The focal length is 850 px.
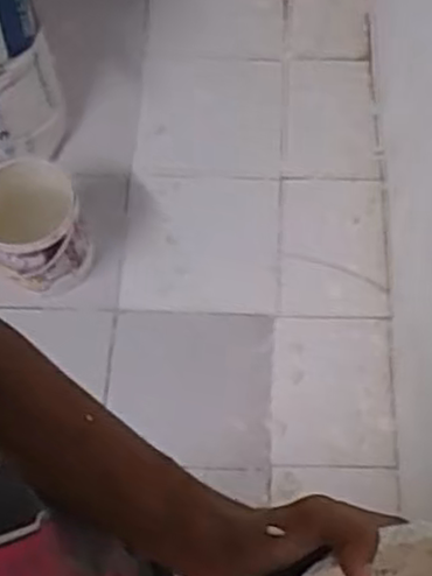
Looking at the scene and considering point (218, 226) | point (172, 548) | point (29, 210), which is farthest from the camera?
point (218, 226)

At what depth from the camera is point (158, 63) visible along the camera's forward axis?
156.1 centimetres

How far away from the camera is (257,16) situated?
1686 mm

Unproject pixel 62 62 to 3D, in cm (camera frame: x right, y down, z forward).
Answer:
(-27.5, -40.4, 157.2)

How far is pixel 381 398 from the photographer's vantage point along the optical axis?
1.41 metres

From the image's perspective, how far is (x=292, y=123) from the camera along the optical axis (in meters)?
1.58

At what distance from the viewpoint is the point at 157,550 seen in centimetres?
46.0

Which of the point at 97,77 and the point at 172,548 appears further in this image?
the point at 97,77

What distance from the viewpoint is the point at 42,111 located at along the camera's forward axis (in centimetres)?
153.8

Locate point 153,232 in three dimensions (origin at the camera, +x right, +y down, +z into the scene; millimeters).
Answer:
(-110, -97, 1519)

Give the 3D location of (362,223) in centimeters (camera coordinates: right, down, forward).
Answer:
(26.2, -11.5, 151.5)

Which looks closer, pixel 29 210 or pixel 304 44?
pixel 29 210

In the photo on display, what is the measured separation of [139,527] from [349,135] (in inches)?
48.06

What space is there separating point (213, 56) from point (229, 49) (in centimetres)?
3.2

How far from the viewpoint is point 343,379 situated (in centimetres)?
141.5

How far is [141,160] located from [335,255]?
0.39 metres

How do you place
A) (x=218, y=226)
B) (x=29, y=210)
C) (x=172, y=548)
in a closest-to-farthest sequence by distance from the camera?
(x=172, y=548), (x=29, y=210), (x=218, y=226)

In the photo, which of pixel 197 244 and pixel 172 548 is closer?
pixel 172 548

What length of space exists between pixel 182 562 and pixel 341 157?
3.921 ft

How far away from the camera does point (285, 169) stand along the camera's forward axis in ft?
5.11

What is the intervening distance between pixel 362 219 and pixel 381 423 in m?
0.37

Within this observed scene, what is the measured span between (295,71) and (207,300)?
49.8 centimetres

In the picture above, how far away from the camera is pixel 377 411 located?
4.571ft
